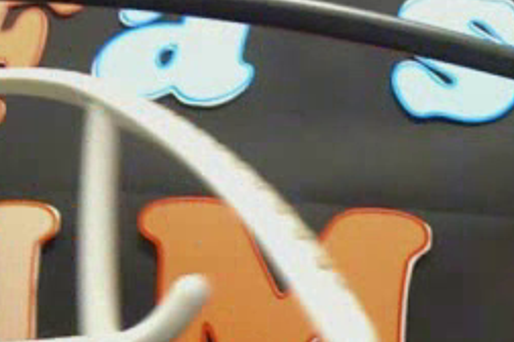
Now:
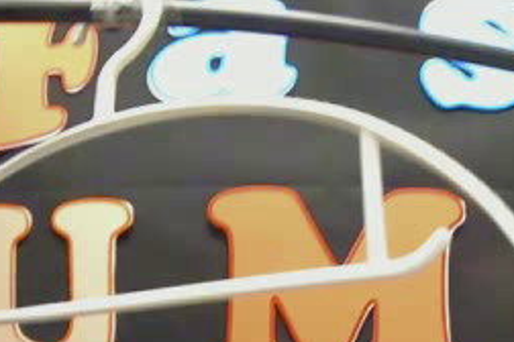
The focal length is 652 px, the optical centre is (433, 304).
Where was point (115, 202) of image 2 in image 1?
[41, 206]
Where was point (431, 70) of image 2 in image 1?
[404, 73]
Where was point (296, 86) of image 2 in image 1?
[251, 87]
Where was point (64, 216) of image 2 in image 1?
out of view
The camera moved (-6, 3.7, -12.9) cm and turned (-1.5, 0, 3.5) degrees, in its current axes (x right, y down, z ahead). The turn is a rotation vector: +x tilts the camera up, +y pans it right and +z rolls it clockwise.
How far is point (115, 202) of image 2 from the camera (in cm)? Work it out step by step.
Match in image 1: (41, 206)
Lens distortion: too large to triangulate
Depth ≈ 94.3 cm
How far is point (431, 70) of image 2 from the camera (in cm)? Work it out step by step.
Match in image 1: (404, 73)
Lens distortion: too large to triangulate
Depth ≈ 100.6 cm
